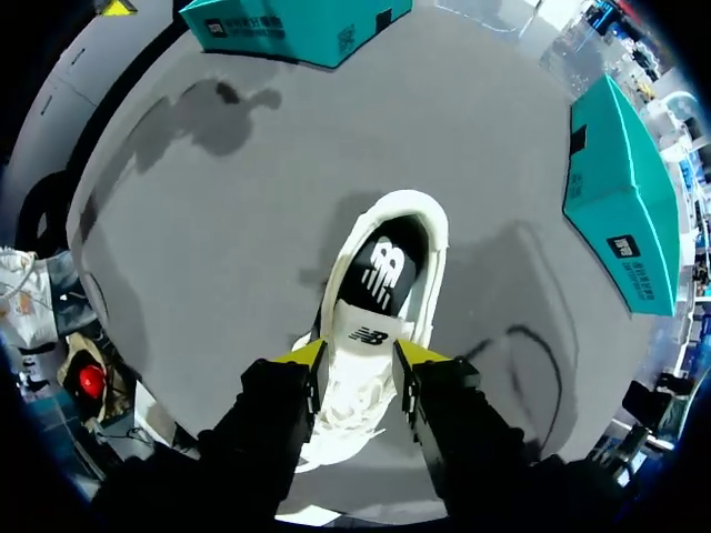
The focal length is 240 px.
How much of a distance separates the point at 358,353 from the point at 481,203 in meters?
0.22

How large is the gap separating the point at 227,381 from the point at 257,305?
11.8cm

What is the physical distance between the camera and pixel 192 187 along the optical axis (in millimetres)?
258

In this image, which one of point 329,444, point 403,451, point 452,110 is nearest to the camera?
point 329,444

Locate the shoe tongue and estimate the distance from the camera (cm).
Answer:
(370, 333), 14.2 cm

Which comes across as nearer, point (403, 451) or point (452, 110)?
point (403, 451)

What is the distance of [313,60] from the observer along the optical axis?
259 mm

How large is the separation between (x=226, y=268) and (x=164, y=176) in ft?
0.66

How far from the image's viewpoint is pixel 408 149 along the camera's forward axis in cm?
25.6

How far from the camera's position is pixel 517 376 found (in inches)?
9.24

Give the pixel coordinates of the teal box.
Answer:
(622,200)

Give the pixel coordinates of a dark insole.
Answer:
(383, 272)

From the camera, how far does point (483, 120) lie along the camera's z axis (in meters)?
0.26

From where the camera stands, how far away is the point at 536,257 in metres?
0.24

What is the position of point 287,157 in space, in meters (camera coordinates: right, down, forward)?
(-0.085, -0.120, 0.258)

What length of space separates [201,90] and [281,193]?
0.979 ft

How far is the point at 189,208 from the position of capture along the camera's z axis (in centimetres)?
25.5

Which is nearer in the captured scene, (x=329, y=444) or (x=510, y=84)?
(x=329, y=444)

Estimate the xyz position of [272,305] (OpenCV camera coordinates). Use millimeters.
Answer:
(-94, 55, 246)

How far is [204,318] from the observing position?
24.5cm
